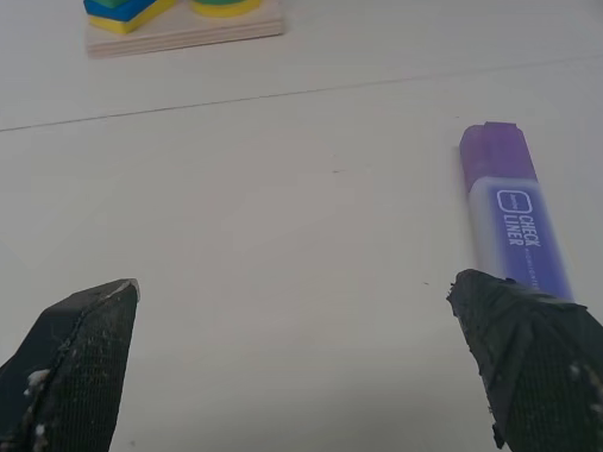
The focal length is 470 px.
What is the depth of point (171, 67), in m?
0.301
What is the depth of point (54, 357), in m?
0.067
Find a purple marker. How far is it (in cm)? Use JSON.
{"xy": [516, 246], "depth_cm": 17.3}
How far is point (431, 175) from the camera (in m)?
0.216
